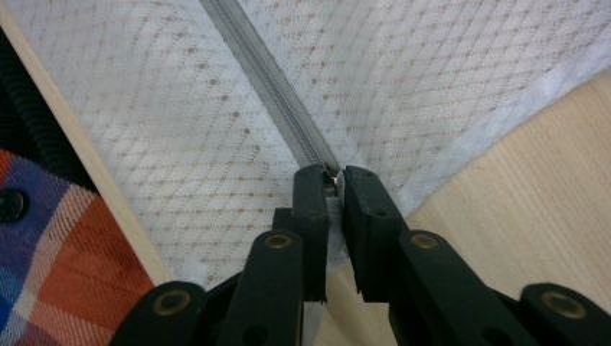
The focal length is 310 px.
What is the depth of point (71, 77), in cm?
12.6
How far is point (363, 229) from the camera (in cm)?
7.6
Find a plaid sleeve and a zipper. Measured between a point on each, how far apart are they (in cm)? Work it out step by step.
Plaid sleeve: pixel (75, 281), depth ≈ 12.3 cm
Zipper: pixel (283, 104), depth ≈ 11.1 cm
Offset in the image plane ≈ 10.7 cm
Depth offset = 12.3 − 11.1 = 1.2 cm
Total distance = √(offset in the image plane² + depth offset²) = √(10.7² + 1.2²) = 10.8 cm
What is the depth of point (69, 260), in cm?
12.3
